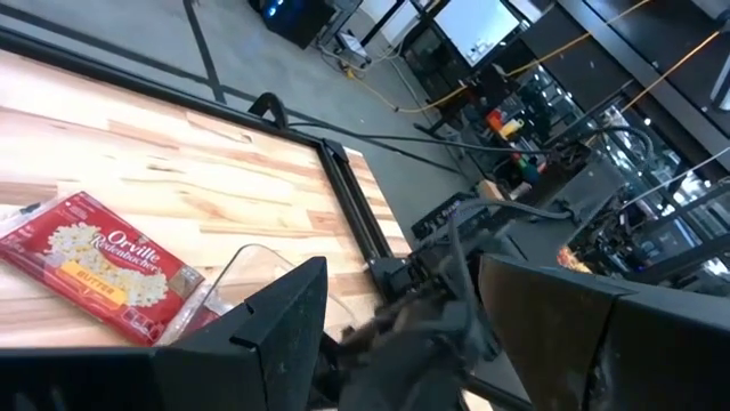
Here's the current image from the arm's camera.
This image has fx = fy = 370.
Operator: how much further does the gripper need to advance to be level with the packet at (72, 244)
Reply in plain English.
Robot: Roughly 23.0 centimetres ahead of the tips.
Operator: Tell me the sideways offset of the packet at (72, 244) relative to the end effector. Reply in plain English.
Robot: 30.4 centimetres left, roughly.
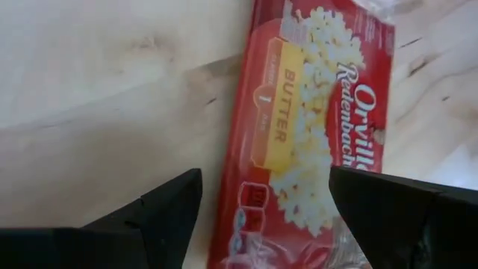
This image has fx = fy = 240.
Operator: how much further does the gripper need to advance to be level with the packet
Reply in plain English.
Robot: Roughly 1.4 centimetres ahead of the tips.
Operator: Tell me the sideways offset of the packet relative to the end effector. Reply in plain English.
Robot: 2.2 centimetres right, roughly.
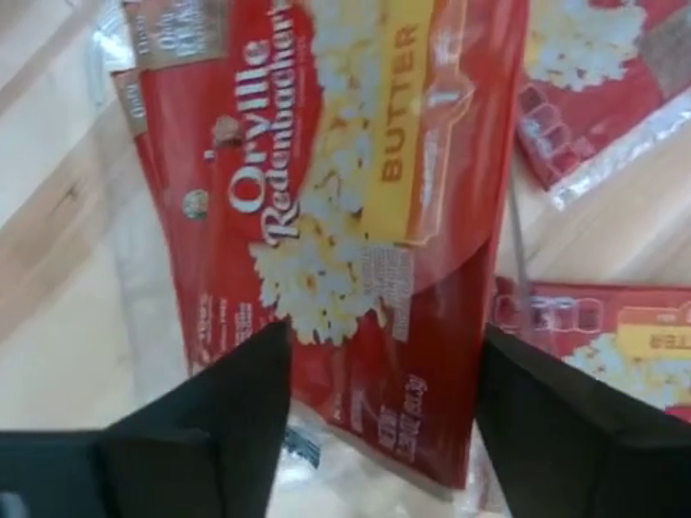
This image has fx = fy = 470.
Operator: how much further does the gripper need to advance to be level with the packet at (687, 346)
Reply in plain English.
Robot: Roughly 8.2 centimetres ahead of the tips.
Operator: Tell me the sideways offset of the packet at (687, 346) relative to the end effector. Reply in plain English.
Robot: 14.2 centimetres right, roughly.
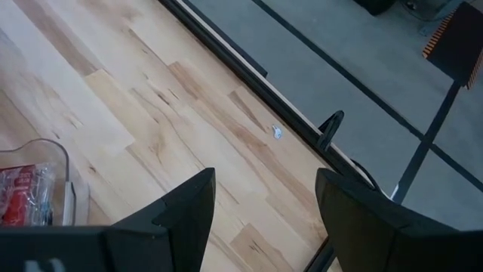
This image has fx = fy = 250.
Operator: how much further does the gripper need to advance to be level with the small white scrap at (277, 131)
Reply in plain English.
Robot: Roughly 33.9 centimetres ahead of the tips.
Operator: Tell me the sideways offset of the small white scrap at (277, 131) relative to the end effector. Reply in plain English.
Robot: 4.8 centimetres right, roughly.
